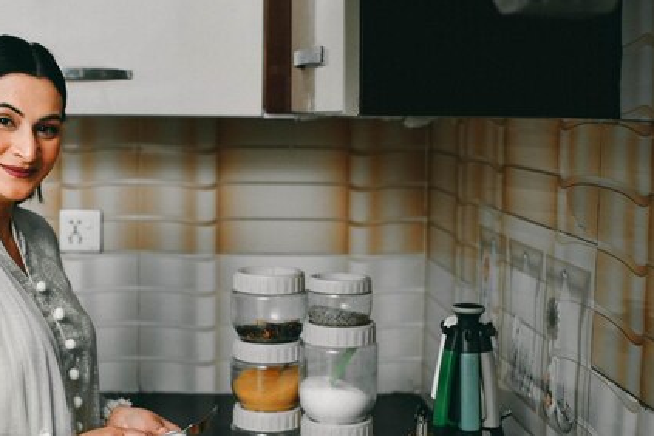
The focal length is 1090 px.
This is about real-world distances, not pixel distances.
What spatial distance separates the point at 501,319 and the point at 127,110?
76cm

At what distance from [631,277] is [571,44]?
0.28 metres

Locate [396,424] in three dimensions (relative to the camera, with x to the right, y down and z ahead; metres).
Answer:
(0.15, 0.44, 2.33)

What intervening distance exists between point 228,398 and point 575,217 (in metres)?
1.20

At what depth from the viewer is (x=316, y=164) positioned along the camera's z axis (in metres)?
2.50

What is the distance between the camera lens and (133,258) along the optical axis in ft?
8.08

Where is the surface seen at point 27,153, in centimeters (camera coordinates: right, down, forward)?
(-45, -10, 161)

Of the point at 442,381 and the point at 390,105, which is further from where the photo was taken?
the point at 442,381

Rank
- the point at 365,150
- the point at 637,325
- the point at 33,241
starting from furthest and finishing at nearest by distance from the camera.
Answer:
the point at 365,150, the point at 33,241, the point at 637,325

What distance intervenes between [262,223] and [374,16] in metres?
1.26

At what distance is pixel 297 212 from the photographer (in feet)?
8.21

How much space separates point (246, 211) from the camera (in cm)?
249

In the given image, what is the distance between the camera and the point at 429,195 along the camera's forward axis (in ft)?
8.34

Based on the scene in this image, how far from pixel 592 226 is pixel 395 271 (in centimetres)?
113

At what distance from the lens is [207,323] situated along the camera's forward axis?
249 centimetres

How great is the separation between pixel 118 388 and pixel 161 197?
45cm

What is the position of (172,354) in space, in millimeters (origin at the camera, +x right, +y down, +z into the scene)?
(-357, 316, 2495)

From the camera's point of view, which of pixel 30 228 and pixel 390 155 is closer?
pixel 30 228

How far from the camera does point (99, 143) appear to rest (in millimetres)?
2441

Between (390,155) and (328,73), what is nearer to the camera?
(328,73)

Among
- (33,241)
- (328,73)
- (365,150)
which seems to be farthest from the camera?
(365,150)

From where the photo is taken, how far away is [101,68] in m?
1.94

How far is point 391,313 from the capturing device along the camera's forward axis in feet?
8.35
